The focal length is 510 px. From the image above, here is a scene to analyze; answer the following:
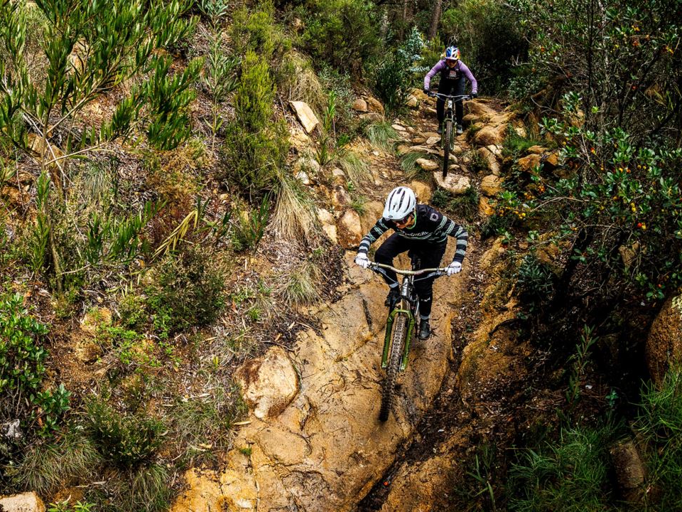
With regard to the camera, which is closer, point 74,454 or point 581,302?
point 74,454

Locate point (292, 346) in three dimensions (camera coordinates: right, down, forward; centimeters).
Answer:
(-61, 112, 621)

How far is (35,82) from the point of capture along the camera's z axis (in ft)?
19.9

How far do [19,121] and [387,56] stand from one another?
936 centimetres

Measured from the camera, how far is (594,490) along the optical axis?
419cm

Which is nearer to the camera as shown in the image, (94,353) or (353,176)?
(94,353)

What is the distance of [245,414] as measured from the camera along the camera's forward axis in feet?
17.8

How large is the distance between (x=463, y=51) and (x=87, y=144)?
41.6ft

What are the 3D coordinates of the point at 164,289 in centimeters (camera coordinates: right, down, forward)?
(-205, 38, 566)

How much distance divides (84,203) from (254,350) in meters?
2.73

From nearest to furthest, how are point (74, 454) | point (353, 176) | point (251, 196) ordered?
point (74, 454) < point (251, 196) < point (353, 176)

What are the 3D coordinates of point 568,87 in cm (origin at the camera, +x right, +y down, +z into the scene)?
(423, -316, 1012)

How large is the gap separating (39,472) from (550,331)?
5.44m

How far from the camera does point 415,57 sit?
514 inches

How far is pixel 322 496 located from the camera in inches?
198

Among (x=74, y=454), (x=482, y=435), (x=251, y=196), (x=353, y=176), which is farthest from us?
(x=353, y=176)

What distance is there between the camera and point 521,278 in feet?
22.1

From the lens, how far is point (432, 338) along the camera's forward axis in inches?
262

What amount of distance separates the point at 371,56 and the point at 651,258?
8.72 m

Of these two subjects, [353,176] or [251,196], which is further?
[353,176]

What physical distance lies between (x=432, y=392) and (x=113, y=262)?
13.0 ft

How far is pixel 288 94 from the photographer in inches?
361

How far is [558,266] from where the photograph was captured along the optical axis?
6.75 m
